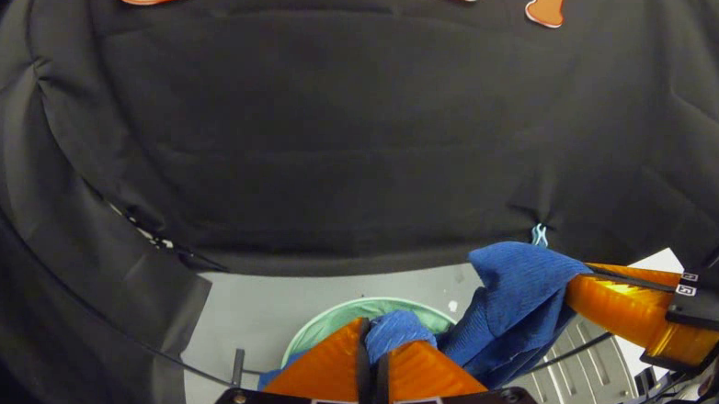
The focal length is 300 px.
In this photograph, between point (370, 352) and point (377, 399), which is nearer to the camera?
point (377, 399)

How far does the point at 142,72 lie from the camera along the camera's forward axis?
447 mm

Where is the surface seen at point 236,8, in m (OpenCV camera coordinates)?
(-0.240, -0.406, 0.402)

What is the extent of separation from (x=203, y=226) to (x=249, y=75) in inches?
21.37

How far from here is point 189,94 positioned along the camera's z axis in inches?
20.16

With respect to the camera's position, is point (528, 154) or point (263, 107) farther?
point (528, 154)

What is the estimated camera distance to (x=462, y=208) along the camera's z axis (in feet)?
2.779

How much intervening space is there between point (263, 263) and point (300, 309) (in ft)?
0.702

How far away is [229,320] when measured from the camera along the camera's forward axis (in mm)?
816

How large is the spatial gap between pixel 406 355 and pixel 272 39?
1.904ft

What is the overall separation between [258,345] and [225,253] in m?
0.362

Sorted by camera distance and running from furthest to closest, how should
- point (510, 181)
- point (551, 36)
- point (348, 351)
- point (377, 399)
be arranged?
point (510, 181) → point (551, 36) → point (348, 351) → point (377, 399)

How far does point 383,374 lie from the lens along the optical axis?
0.311 ft

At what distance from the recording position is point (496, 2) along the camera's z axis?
0.405 meters

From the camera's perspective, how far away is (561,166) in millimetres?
728

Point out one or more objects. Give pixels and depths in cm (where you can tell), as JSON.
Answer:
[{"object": "green laundry hamper", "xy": [331, 315]}, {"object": "blue cloth", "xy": [515, 297]}, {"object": "pale floor", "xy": [248, 315], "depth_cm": 84.0}]

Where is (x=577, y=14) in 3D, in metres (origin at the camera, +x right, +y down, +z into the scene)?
(0.477, -0.468, 0.376)

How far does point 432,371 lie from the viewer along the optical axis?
0.095m
